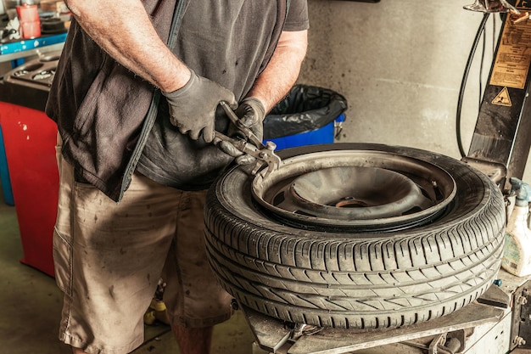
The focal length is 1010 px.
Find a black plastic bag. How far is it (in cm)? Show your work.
Pixel: (304, 111)
Edges: (264, 126), (343, 96)
Size in the image = √((343 - 264)² + (126 - 96)²) = 85 px
Actual size ≈ 29.2 cm
Depth = focal length · actual size / size in the image = 1010 · 29.2 / 85 = 347.0 cm
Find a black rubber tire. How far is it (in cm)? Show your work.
Pixel: (354, 255)
Edges: (209, 258), (502, 248)
Size in the image = √((502 - 209)² + (258 - 248)²) = 293 px
Actual size ≈ 60.6 cm
Depth = focal length · actual size / size in the image = 1010 · 60.6 / 293 = 208.9 cm
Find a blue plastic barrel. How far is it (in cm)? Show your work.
Pixel: (310, 136)
Edges: (276, 146), (343, 120)
Size in the image = √((343 - 276)² + (146 - 120)²) = 72 px
Actual size ≈ 24.0 cm
Depth = focal length · actual size / size in the image = 1010 · 24.0 / 72 = 336.7 cm
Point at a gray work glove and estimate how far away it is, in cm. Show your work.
Pixel: (198, 106)
Edges: (179, 131), (216, 83)
Size in the image = √((216 - 179)² + (131 - 83)²) = 61 px
Actual size ≈ 14.1 cm
Depth = focal length · actual size / size in the image = 1010 · 14.1 / 61 = 233.5 cm
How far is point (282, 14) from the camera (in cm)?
256.7
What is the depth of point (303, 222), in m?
2.168
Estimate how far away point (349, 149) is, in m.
2.507
